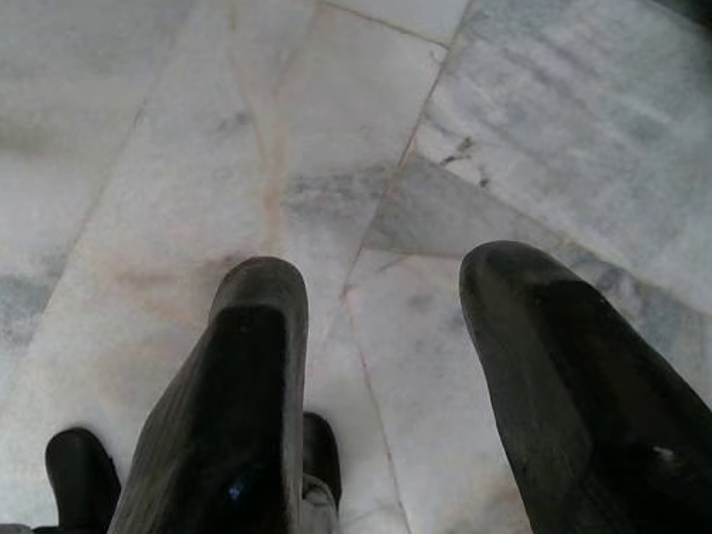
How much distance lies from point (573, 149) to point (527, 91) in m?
0.09

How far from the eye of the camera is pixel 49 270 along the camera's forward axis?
2.233 ft

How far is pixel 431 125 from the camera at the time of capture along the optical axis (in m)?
0.69

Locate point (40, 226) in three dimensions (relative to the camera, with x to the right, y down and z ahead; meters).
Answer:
(-0.388, -0.049, 0.688)

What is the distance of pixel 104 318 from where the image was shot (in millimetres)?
671

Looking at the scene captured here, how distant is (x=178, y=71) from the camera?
2.317ft

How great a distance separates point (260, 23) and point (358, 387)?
0.46 meters

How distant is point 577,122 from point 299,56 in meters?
0.34

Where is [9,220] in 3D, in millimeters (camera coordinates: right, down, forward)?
(-430, -57, 690)

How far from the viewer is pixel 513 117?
693 millimetres

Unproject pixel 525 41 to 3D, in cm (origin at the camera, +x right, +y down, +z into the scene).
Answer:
(20.3, -27.0, 70.5)

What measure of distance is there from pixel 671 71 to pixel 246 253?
546 mm

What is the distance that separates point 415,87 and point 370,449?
42.8 centimetres

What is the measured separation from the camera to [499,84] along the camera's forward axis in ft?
2.29

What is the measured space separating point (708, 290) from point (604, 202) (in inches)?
6.00

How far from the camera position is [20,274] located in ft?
2.24

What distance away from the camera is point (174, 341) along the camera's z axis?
66.5 centimetres

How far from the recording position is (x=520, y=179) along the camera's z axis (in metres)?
0.69
